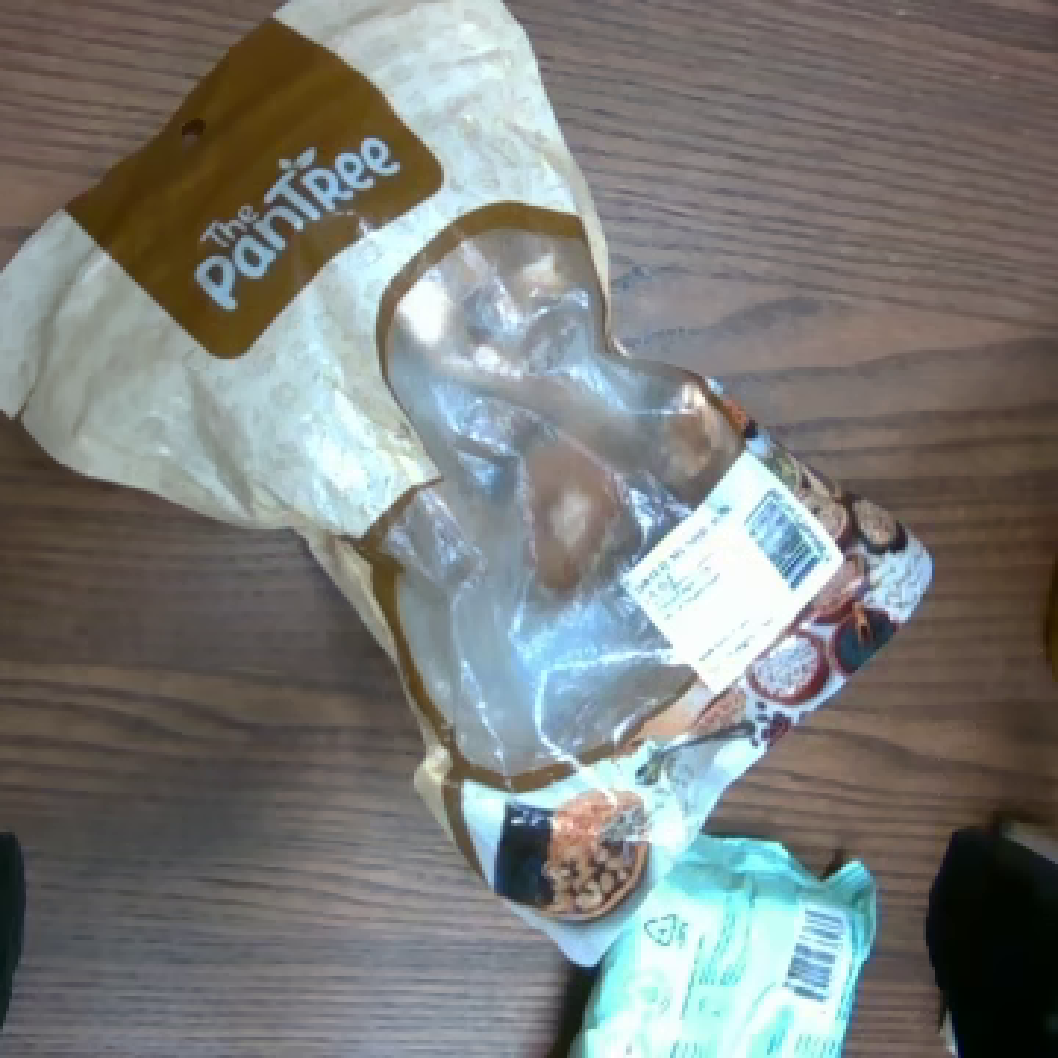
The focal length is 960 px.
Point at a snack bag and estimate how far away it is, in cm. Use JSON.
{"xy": [283, 336], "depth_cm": 20.0}
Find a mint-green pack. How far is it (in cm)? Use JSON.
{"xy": [742, 950], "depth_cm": 25.9}
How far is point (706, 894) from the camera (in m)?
0.258
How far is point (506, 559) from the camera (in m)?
0.226
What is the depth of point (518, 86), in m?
0.229
